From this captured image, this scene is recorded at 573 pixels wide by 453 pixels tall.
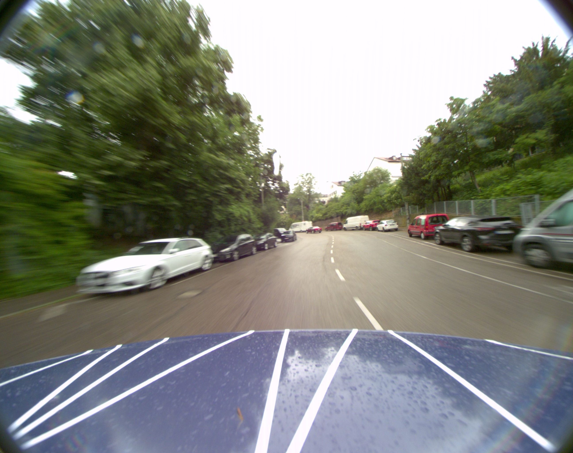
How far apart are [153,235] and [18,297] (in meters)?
10.2

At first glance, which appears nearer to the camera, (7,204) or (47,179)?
(7,204)

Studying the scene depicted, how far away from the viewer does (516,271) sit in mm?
6262

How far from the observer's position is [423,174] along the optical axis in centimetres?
2041

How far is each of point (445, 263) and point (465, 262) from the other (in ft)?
2.64

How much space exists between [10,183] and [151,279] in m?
5.00

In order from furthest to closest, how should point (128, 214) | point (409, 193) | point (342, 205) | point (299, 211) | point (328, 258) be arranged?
point (299, 211) > point (342, 205) > point (409, 193) > point (128, 214) > point (328, 258)

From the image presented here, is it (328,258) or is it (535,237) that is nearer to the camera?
(535,237)

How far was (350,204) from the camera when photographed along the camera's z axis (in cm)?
4980

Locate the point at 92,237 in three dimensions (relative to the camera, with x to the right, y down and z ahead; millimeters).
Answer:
(-10720, 491, 11027)

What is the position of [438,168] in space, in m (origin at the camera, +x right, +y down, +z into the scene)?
(13.42, -5.37, 17.88)

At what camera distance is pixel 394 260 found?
890 centimetres

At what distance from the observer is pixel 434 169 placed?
20.1 m

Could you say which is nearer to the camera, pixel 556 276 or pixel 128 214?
pixel 556 276

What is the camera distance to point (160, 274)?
5.93 meters

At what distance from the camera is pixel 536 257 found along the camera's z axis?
6.07m

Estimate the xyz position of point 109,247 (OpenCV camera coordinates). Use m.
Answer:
(-9.45, 1.01, 10.67)

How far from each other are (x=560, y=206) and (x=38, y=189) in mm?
16034

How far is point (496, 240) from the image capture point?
828 cm

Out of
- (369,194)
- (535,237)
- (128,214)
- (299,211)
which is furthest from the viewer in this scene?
(299,211)

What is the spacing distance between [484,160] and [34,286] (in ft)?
82.6

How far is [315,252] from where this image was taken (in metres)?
13.2

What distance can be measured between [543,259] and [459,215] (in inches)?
539
